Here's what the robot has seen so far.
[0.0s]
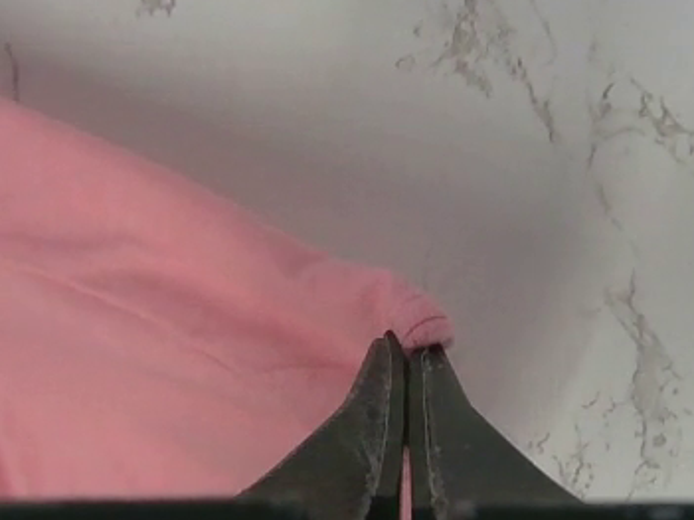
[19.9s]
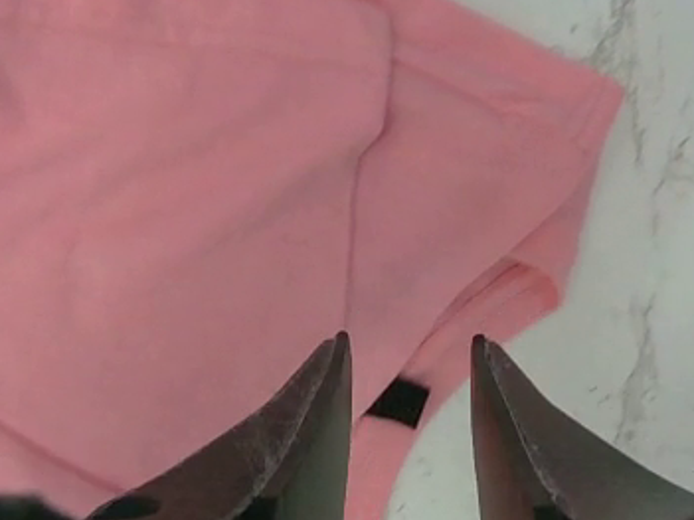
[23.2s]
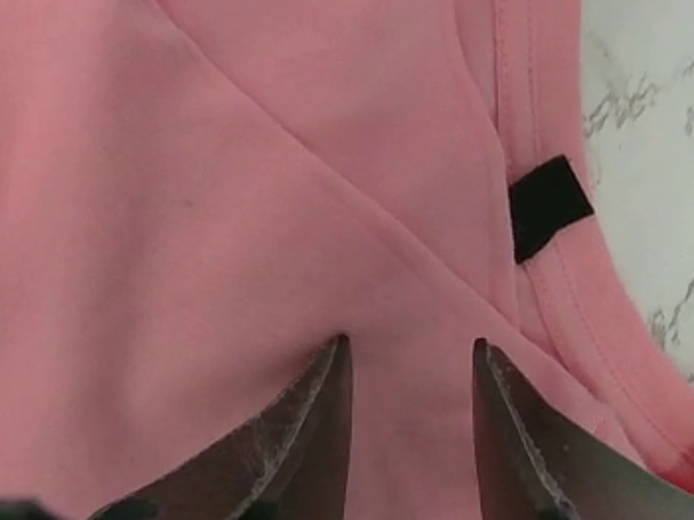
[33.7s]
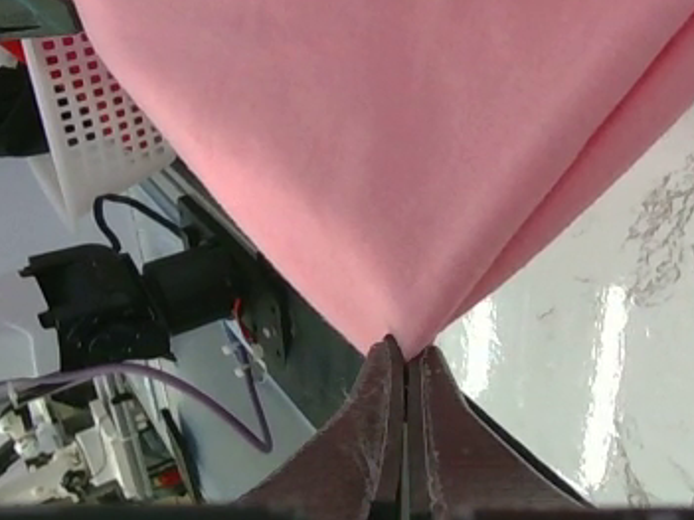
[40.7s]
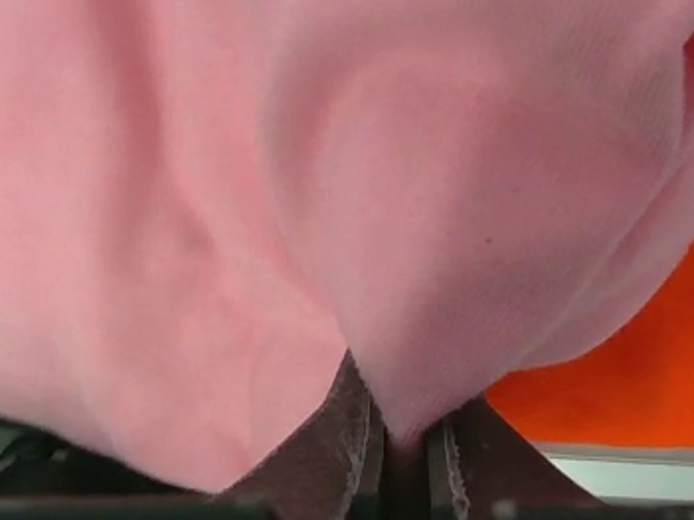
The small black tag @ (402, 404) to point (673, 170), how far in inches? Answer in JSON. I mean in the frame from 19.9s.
{"value_in": 5.8}
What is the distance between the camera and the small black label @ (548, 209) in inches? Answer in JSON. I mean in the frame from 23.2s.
{"value_in": 6.4}
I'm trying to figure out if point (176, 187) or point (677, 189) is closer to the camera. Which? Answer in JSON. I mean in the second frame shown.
{"value": "point (176, 187)"}
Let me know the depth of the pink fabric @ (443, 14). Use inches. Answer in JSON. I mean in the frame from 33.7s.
{"value_in": 6.9}
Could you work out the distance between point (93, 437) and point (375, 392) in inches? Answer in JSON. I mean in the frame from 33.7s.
{"value_in": 60.7}
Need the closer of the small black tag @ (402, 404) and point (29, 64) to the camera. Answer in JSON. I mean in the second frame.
{"value": "point (29, 64)"}
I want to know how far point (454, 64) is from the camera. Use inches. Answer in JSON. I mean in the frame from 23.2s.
{"value_in": 6.1}
